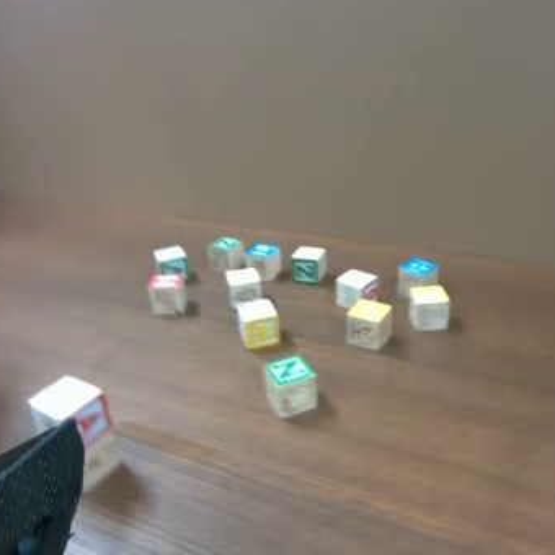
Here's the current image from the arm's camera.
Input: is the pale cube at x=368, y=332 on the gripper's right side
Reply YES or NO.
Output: YES
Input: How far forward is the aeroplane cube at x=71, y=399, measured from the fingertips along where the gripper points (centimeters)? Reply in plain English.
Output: The gripper's remaining advance to be level with the aeroplane cube at x=71, y=399 is 17.7 cm.
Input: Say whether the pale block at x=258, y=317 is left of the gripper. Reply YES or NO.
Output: YES
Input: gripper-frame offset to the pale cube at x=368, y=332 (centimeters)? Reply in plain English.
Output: In the end effector's own frame, reaching the pale cube at x=368, y=332 takes a move of 2.2 cm right, 17.4 cm down and 31.6 cm forward.
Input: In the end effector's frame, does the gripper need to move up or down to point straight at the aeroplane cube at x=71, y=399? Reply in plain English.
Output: In the gripper's own frame, the vertical direction toward the aeroplane cube at x=71, y=399 is down.
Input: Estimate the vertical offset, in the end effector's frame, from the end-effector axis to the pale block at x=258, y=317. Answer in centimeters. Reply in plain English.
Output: In the gripper's own frame, the vertical correction needed to align with the pale block at x=258, y=317 is 16.2 cm down.
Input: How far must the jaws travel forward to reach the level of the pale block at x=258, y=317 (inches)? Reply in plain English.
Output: Measured along the approach axis, the fingertips are short of the pale block at x=258, y=317 by 12.6 in.
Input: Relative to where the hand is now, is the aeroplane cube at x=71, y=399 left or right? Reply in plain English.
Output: Relative to the gripper, the aeroplane cube at x=71, y=399 is on the left.
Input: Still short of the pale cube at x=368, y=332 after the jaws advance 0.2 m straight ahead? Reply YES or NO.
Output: YES
